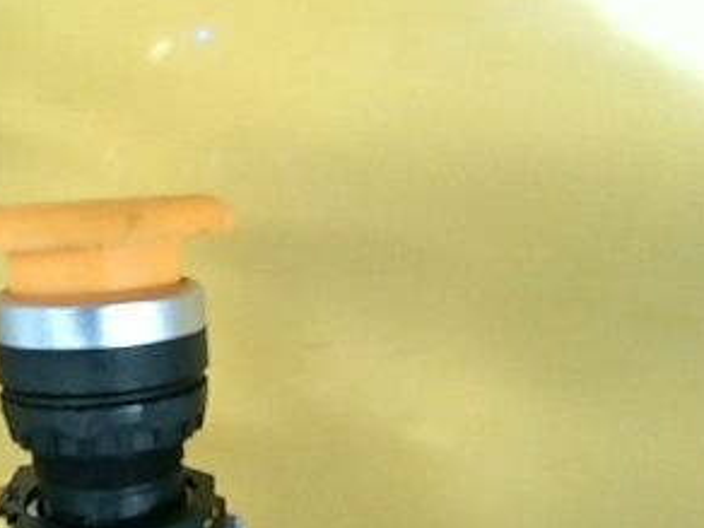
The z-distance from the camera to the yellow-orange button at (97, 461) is 11.5cm.
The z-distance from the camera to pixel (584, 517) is 22.0cm.
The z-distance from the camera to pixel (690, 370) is 21.2cm.
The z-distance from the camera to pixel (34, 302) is 11.2cm.
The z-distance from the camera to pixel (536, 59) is 18.9cm.
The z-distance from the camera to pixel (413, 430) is 20.8cm.
